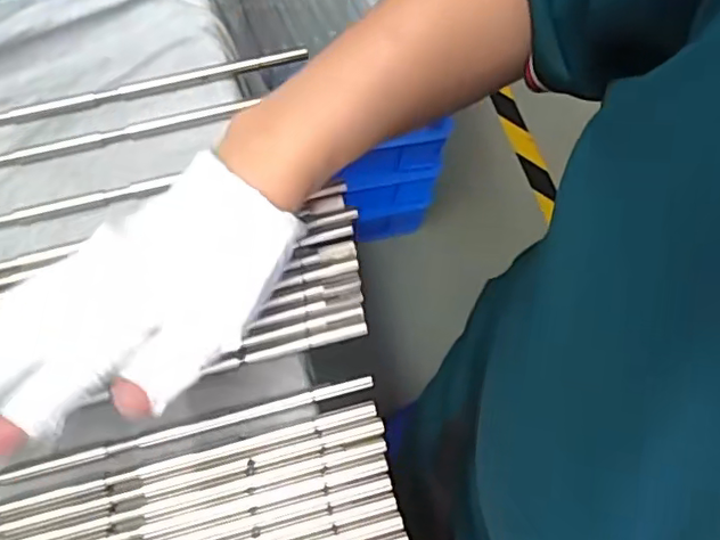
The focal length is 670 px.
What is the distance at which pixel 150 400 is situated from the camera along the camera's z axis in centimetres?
24.2

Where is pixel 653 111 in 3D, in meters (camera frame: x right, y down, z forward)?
(0.089, -0.049, 0.208)

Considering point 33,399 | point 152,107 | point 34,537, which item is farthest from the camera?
point 152,107

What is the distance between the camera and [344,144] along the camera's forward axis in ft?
0.981

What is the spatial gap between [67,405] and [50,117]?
0.188 metres

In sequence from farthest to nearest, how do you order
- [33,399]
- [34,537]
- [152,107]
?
[152,107] → [34,537] → [33,399]

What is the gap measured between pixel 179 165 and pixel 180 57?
0.072m

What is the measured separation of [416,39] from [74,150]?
0.627 ft

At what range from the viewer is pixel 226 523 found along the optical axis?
0.955 ft

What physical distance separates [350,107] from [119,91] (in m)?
0.149

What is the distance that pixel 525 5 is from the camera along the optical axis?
30.4cm

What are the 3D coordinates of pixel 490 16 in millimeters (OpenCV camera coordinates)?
(59, -115, 304)

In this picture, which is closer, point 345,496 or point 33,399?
point 33,399

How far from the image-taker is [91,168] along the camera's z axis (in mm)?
352

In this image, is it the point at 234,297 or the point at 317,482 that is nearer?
the point at 234,297

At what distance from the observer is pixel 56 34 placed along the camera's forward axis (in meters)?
0.378

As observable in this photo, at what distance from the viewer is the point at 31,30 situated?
0.363 m

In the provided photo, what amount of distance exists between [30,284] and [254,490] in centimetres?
13.2

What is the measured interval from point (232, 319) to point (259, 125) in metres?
0.087

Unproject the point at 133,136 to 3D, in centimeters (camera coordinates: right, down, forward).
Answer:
(-12.3, -7.3, 35.9)

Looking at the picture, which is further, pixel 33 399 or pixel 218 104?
pixel 218 104

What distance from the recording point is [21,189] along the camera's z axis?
1.132 feet

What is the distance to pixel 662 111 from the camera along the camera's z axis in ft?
0.672
